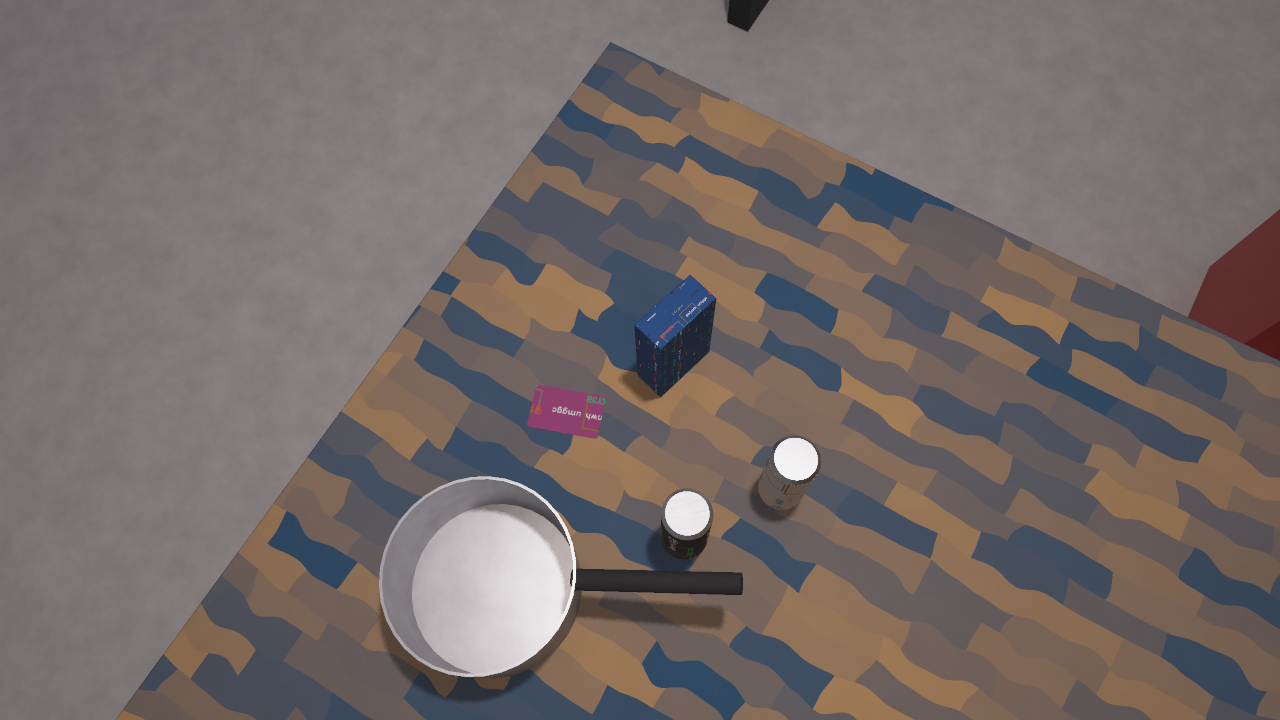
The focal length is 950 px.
How far is the can located at (789, 472) from where the picture was taken?
0.971 m

what is distance of the spot at pixel (533, 608) to the camera
1.056 m

For this image, is the camera closer to the spot at pixel (930, 336) or not, when compared with the box located at (674, 335)? Write 1 for yes and 0 for no.
0

